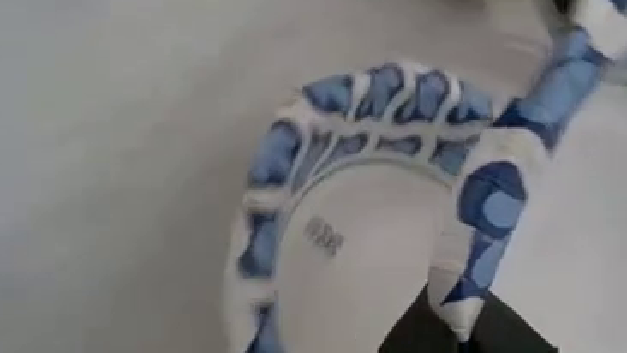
Of the spot at pixel (364, 4) and the spot at pixel (16, 247), the camera is closer to the spot at pixel (16, 247).
Along the camera's viewing axis, the spot at pixel (100, 113) is 20.7 centimetres out.
Comparing the spot at pixel (60, 131) with the spot at pixel (292, 16), the object at greater depth is the spot at pixel (292, 16).
The scene depth at the spot at pixel (180, 232) is 20.8 centimetres.
The spot at pixel (125, 321) appears at a camera distance of 19.0 centimetres.
Straight-line distance, the spot at pixel (60, 131) to the spot at pixel (100, 113): 1.4 centimetres.
